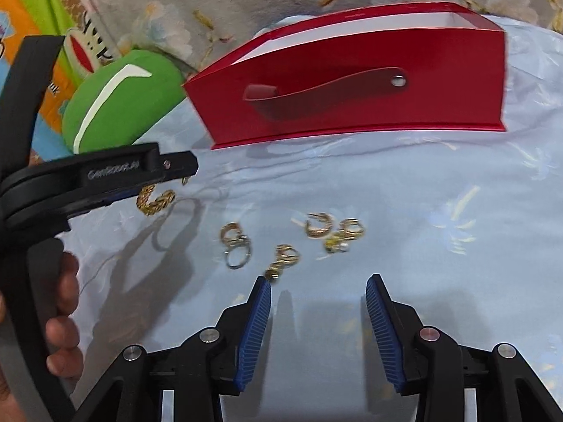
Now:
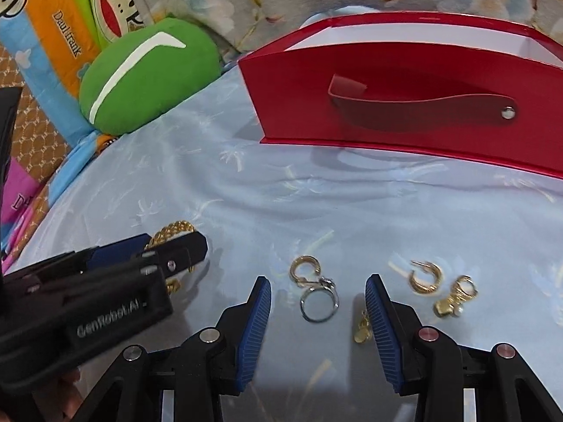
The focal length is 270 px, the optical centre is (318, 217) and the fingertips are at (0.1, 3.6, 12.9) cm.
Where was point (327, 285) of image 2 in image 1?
[244, 241]
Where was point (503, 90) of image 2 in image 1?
[393, 62]
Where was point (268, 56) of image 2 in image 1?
[206, 77]
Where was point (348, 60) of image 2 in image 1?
[268, 68]
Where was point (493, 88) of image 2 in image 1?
[386, 63]
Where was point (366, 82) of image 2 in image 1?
[278, 83]
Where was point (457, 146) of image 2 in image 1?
[365, 121]
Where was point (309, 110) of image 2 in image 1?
[241, 115]
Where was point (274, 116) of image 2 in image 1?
[219, 125]
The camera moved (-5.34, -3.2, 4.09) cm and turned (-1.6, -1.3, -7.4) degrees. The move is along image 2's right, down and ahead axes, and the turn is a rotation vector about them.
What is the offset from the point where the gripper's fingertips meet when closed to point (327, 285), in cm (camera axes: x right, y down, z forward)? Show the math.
In image 1: (244, 241)
Lens distortion: small
With the camera's turn undone = (244, 241) rotated by (1.6, 1.3, 7.4) degrees = (249, 224)
Shift in x = 249 - 327 = -78 px
Pixels from centre = 249 - 318 = -69 px
Depth = (focal length * move right - pixels from centre * move ahead) / shift = (270 * (-5.34) - (-69) * 4.09) / (-78) = (-1441.8 - (-282.21)) / (-78) = -1159.59 / (-78) = 14.9 cm
Right of the camera = (x - centre x) * depth / focal length = (327 - 318) * 14.9 / 270 = 0.5 cm
Down from the camera = (y - centre y) * depth / focal length = (285 - 217) * 14.9 / 270 = 3.8 cm
Offset = (right, down, depth) - fingertips = (0.5, 3.8, 14.9) - (0.1, 3.6, 12.9) = (0.4, 0.2, 2.0) cm
Would the fingertips close on that exact spot? no
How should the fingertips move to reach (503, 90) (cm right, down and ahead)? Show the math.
In image 1: (393, 62)
Lens distortion: too large to triangulate
Estimated depth ~ 13.9 cm
Right of the camera ~ 12.8 cm
Down from the camera ~ -8.9 cm
Offset = (right, down, depth) - fingertips = (12.8, -8.9, 13.9) - (0.1, 3.6, 12.9) = (12.7, -12.5, 1.0) cm
Would the fingertips close on that exact spot? no
